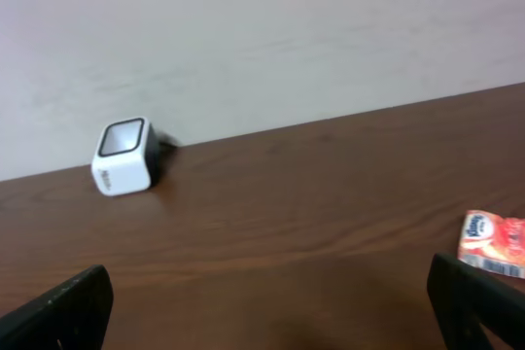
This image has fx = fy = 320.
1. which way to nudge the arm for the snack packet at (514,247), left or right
right
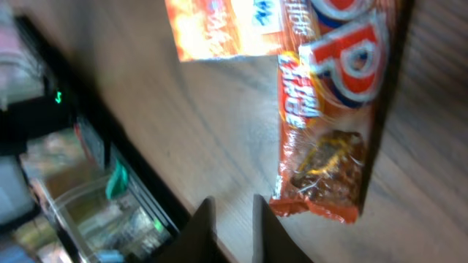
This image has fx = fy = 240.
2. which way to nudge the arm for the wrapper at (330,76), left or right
right
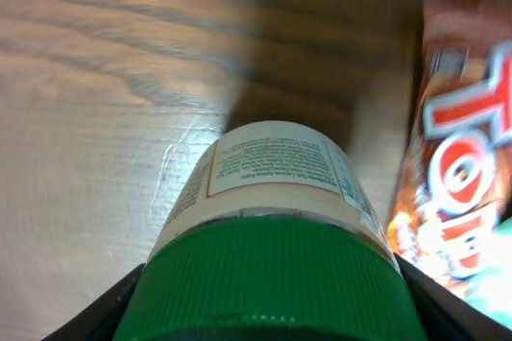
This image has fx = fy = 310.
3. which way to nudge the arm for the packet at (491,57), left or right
right
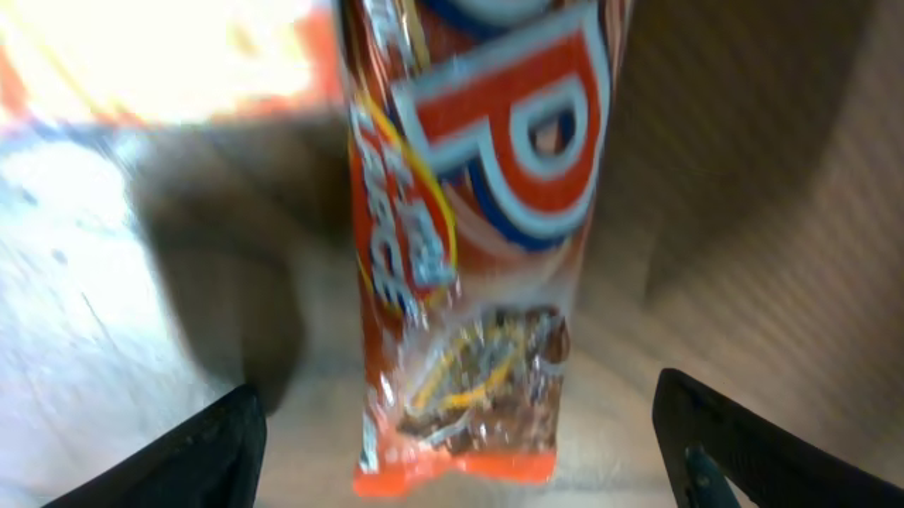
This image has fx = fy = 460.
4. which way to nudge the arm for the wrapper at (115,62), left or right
left
